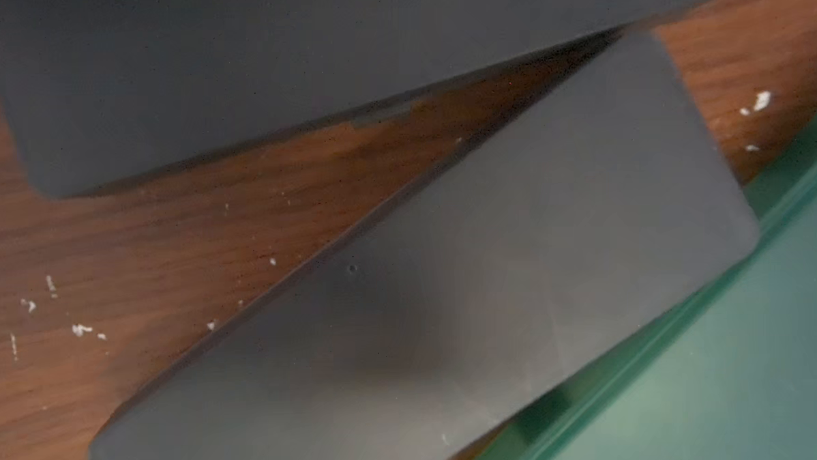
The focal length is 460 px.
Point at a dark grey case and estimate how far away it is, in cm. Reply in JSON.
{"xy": [498, 274], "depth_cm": 12.9}
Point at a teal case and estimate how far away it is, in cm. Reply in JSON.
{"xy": [717, 422], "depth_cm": 13.5}
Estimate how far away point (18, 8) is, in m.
0.12
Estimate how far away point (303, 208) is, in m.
0.15
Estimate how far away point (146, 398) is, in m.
0.14
